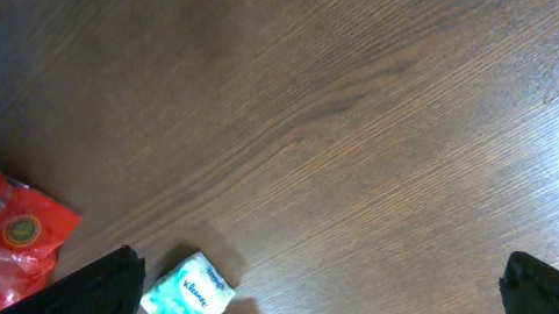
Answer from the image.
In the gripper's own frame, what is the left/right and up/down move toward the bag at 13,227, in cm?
The gripper should go 28.3cm left and 15.1cm down.
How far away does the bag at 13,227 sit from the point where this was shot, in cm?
The depth is 34.2cm.
